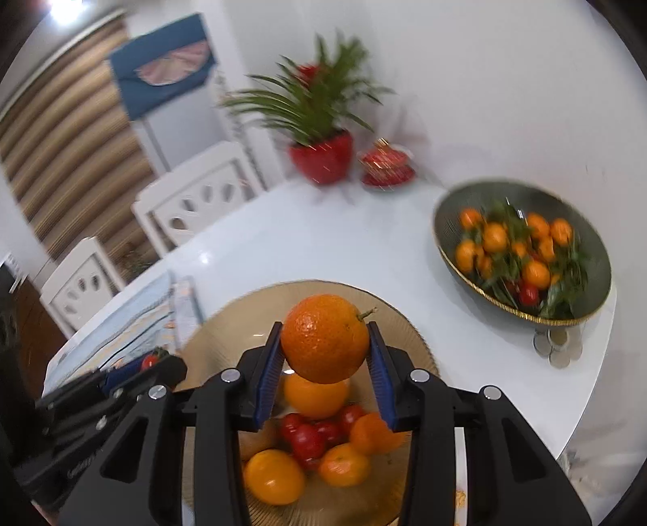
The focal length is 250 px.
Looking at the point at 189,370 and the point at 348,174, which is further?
the point at 348,174

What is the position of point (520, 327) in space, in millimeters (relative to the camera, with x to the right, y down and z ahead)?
(234, 72, 224)

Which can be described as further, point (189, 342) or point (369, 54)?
point (369, 54)

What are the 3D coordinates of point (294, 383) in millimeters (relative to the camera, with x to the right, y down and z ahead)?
(-26, 104, 206)

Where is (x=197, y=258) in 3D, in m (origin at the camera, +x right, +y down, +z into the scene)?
(-0.280, -0.019, 0.501)

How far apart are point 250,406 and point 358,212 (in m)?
0.435

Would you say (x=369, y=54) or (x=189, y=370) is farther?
(x=369, y=54)

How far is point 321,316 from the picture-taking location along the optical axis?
9.9cm

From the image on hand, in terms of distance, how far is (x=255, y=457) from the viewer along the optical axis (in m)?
0.161

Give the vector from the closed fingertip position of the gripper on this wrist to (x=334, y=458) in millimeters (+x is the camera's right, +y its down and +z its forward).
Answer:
(7, 119, 30)

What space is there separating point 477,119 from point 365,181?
0.264 m

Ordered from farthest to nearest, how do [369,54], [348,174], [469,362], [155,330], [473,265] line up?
[348,174], [369,54], [155,330], [473,265], [469,362]

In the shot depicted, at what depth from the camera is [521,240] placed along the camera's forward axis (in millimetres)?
249

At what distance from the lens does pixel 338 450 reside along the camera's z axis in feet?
0.543

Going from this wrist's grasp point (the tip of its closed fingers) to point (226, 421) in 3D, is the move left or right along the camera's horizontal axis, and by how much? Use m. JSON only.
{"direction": "left", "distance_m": 0.028}

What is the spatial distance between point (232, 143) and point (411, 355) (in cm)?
69.5

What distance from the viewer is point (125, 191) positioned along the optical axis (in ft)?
4.182

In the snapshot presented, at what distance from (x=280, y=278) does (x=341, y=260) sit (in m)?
0.098

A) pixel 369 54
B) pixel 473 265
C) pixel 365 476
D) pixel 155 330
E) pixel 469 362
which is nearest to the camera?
pixel 365 476

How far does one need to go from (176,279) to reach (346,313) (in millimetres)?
481

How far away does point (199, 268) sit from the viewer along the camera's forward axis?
1.543ft

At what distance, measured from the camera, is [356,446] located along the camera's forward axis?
15.9 cm

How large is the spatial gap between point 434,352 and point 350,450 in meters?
0.140

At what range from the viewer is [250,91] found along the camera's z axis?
425mm

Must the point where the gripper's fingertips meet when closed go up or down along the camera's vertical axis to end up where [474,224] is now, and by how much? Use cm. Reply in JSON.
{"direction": "up", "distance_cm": 9.5}

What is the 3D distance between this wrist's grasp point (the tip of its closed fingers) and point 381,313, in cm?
10.9

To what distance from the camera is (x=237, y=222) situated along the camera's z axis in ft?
1.860
